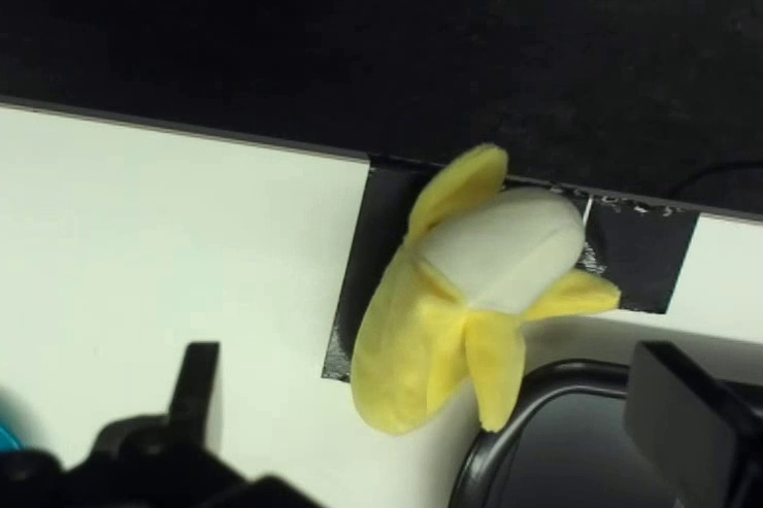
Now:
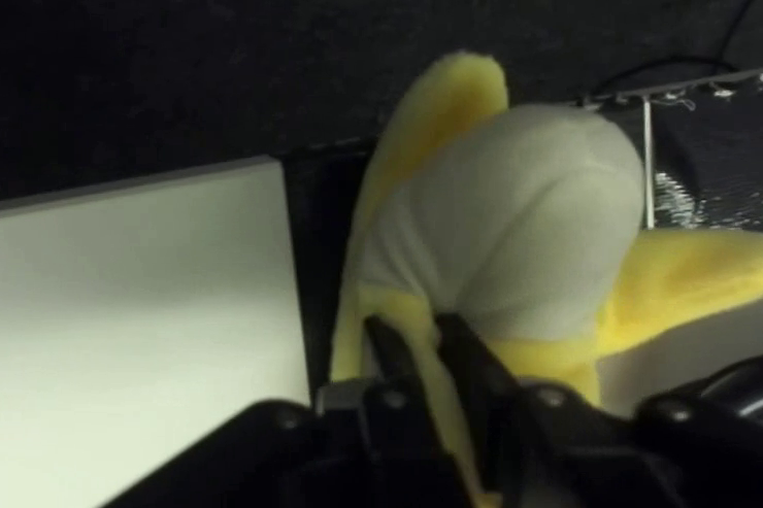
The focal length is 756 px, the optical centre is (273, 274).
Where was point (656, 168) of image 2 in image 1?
[585, 239]
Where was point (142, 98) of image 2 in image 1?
[308, 43]
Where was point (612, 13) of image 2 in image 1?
[748, 106]
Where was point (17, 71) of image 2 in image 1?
out of view
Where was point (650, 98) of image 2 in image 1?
[593, 196]
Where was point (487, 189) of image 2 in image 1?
[466, 214]
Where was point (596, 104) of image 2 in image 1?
[560, 189]
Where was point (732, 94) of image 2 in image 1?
[645, 212]
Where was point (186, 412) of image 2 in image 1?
[274, 275]
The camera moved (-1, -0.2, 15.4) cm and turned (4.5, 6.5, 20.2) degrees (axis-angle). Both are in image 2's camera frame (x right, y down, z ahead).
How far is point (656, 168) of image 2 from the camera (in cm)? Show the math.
Match in image 1: (585, 239)
Lens distortion: small
With the camera's turn undone = (585, 239) rotated by (-4.5, -6.5, -20.2) degrees = (470, 211)
Disparity in x = 470 - 656 = -186 px
Pixels from centre = 470 - 273 = 197 px
Depth = (focal length · move right - pixels from centre · move ahead) / disparity = (756 · (-1) - 197 · 15.4) / (-186) = (-756 - 3033.8) / (-186) = -3789.8 / (-186) = 20.4 cm
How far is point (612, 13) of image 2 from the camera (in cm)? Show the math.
Match in image 1: (748, 106)
Lens distortion: small
With the camera's turn undone = (748, 106) rotated by (-4.5, -6.5, -20.2) degrees = (560, 47)
Disparity in x = 560 - 612 = -52 px
Pixels from centre = 560 - 273 = 287 px
Depth = (focal length · move right - pixels from centre · move ahead) / disparity = (756 · (-1) - 287 · 15.4) / (-52) = (-756 - 4419.8) / (-52) = -5175.8 / (-52) = 99.5 cm
